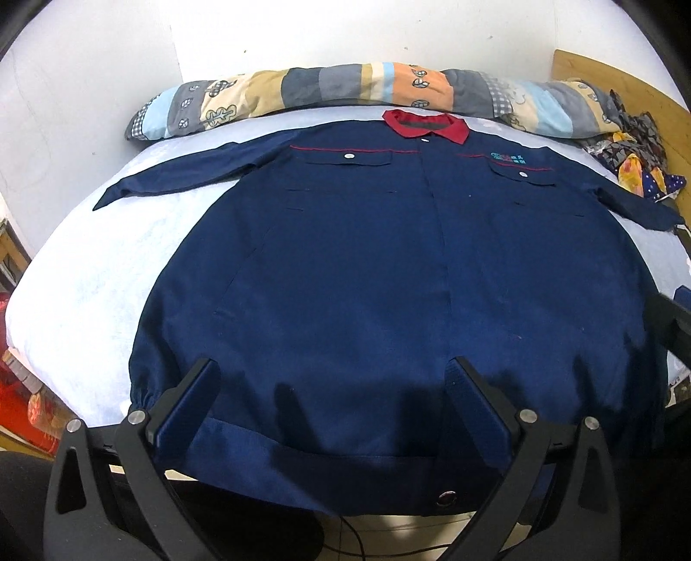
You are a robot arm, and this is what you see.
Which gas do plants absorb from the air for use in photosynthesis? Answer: Plants absorb carbon dioxide for photosynthesis.
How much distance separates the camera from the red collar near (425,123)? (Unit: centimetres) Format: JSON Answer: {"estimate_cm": 39.4}
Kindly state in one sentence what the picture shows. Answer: The picture shows a navy jacket with red trim laid flat on a bed, viewed from above a pair of black grippers.
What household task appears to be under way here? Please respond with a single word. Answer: Folding
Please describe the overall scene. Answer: A dark blue jacket with a red collar is spread out on a bed covered with a pale sheet. A long, multicoloured patterned pillow lies across the far end of the bed, with a bunched patterned cloth beside it at the right. Two black gripper jaws extend into the view from the bottom.
